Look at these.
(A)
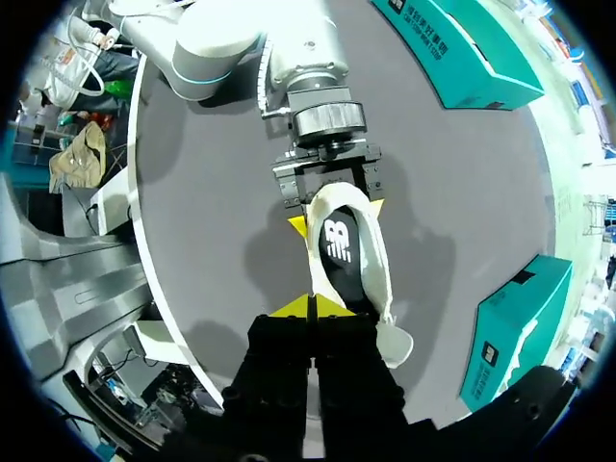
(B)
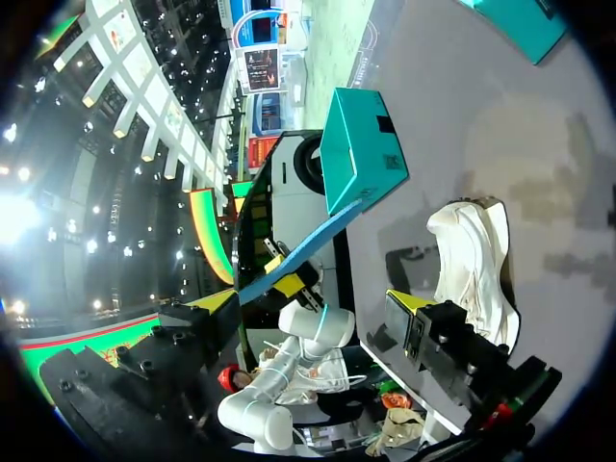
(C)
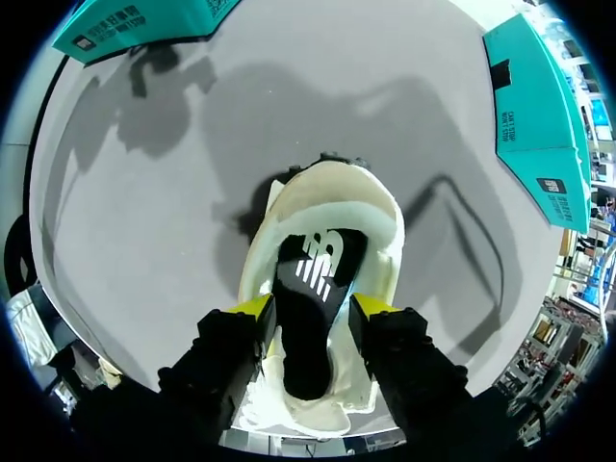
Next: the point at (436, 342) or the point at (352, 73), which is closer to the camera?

The point at (352, 73)

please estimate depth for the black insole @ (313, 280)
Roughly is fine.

About 0.14 m

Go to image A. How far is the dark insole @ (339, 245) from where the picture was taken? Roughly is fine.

About 0.26 m

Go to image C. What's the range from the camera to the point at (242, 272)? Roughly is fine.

About 0.18 m

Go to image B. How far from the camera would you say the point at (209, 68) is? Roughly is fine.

About 6.02 m

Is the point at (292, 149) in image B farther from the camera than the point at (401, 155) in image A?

Yes

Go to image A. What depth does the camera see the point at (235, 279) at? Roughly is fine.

About 0.30 m

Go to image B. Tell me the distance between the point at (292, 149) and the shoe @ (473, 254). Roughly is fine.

About 3.06 m

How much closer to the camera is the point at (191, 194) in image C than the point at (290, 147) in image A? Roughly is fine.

0.12 m

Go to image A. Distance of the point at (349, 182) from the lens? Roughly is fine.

About 0.29 m

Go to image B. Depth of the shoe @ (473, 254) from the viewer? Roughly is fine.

About 0.19 m

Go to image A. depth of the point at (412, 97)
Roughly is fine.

About 0.28 m

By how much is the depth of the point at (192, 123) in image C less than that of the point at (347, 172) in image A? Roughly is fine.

0.13 m

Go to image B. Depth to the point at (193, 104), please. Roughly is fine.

About 6.20 m

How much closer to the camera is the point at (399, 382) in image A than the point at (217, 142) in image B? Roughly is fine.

6.79 m

